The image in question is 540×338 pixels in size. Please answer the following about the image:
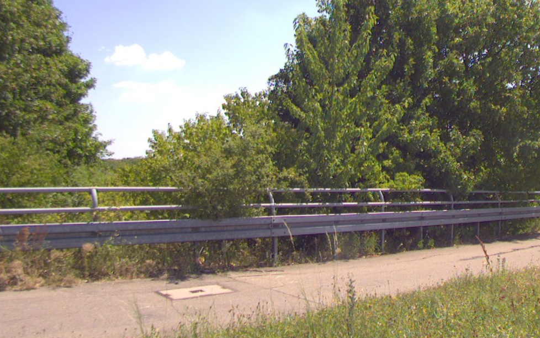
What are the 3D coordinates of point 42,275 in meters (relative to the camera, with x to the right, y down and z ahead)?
(-2.73, 1.25, 7.02)

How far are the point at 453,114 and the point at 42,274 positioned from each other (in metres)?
10.2

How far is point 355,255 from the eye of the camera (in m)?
9.68

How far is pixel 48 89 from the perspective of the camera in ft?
41.2

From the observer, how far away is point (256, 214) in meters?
8.38

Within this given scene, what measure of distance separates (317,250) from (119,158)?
503 centimetres

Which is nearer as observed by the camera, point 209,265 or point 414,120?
point 209,265

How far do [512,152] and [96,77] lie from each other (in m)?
11.3

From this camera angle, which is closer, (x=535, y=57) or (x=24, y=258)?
(x=24, y=258)

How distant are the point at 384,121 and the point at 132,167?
5.06 meters

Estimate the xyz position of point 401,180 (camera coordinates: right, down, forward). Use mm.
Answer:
(2619, 209, 10670)

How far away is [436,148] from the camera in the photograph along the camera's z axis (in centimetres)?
1216

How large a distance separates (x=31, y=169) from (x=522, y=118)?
13.5m

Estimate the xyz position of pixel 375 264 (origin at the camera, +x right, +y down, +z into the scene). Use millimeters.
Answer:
(1660, 1446, 8449)

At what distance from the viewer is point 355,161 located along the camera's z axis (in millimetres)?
10892

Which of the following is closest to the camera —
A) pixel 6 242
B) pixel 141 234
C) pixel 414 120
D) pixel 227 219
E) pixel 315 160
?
pixel 6 242

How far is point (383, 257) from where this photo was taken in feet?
30.5

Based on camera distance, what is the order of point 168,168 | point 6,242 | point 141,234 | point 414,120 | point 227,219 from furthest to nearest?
point 414,120
point 168,168
point 227,219
point 141,234
point 6,242

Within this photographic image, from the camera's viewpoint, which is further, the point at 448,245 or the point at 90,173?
the point at 90,173

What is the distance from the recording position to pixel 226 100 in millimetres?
10310

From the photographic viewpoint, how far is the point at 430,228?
11413 millimetres

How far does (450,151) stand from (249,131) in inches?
225

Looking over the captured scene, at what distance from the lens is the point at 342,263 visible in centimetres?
858
